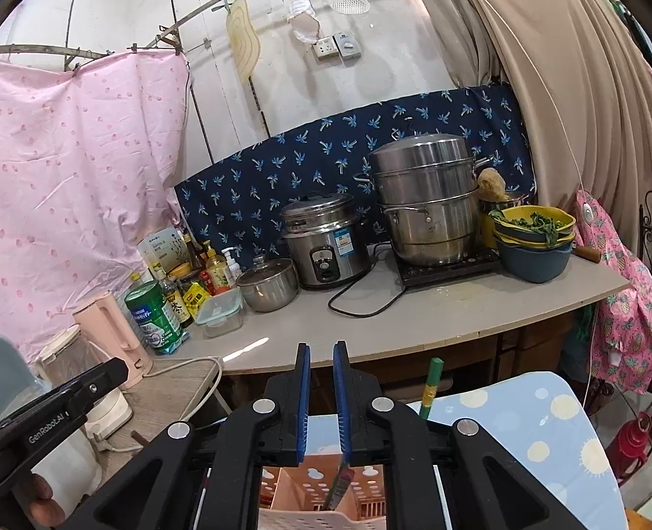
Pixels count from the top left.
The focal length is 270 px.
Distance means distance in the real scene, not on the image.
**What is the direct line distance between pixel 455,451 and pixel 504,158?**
102.1 cm.

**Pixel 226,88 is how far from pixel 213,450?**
129.8 cm.

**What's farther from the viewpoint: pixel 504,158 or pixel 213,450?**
Pixel 504,158.

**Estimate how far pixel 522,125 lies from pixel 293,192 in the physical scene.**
91.5 cm.

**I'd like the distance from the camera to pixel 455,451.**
5.5 cm.

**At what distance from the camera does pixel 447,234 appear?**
62.7 cm.

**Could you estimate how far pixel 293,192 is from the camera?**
101.1 cm.

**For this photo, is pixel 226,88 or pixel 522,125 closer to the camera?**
Pixel 522,125.

